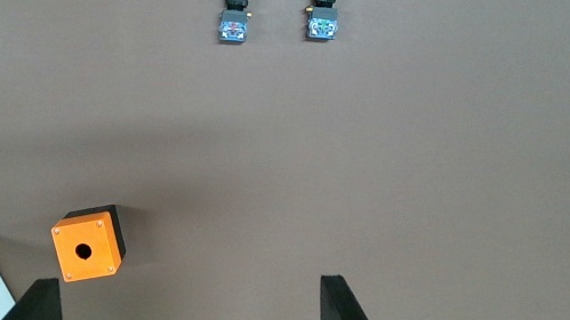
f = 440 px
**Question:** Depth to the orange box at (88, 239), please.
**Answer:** Depth: 22.8 in.

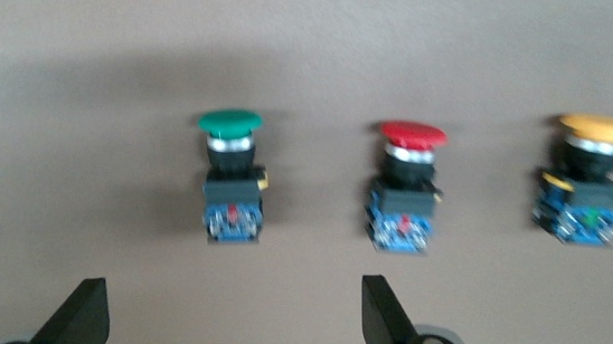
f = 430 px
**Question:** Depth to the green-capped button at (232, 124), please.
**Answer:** Depth: 9.7 in.

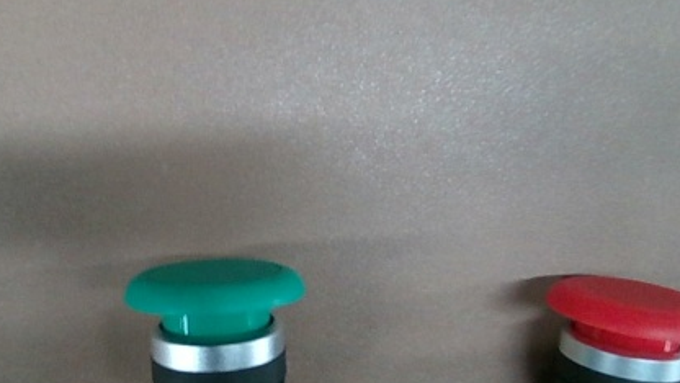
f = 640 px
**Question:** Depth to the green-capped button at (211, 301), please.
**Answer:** Depth: 5.0 in.

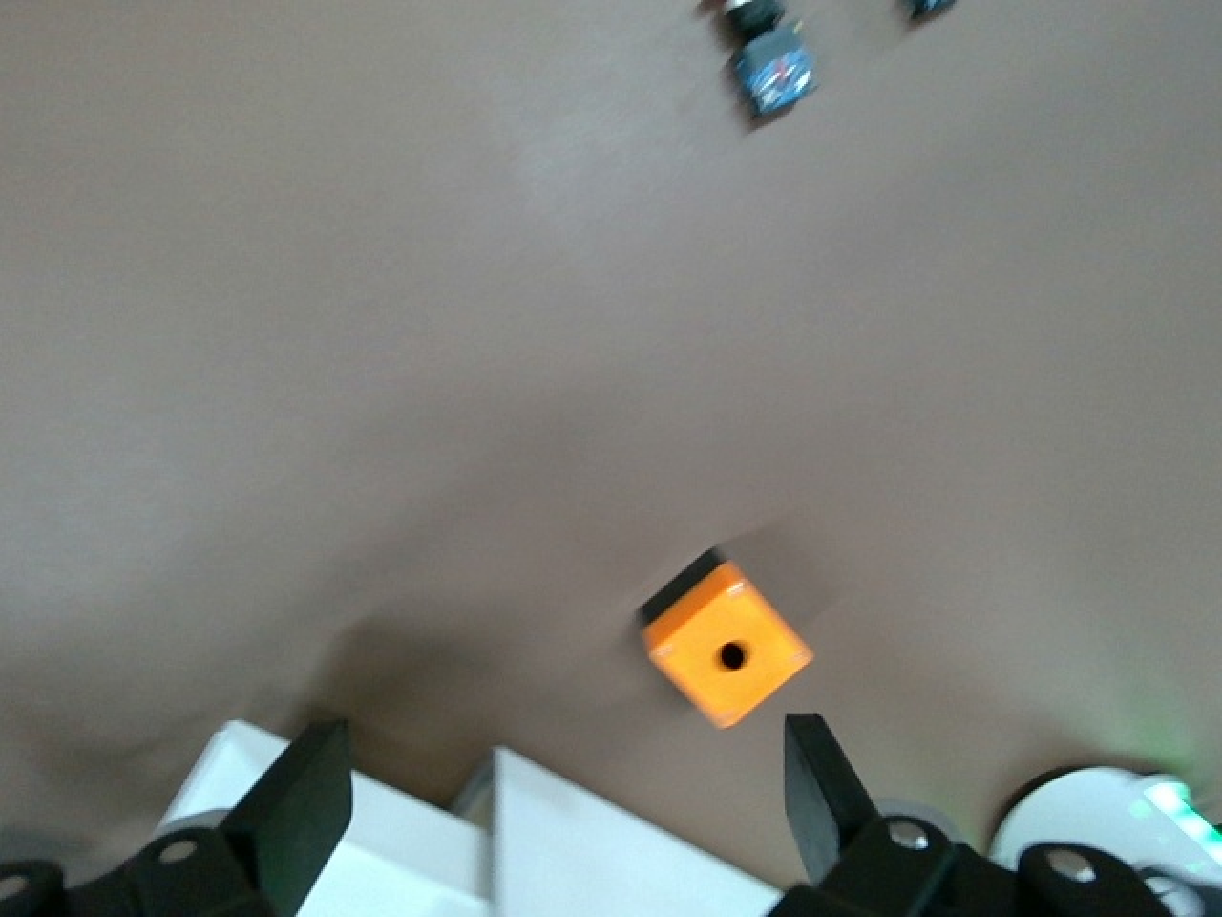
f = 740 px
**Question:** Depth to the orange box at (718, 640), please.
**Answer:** Depth: 18.2 in.

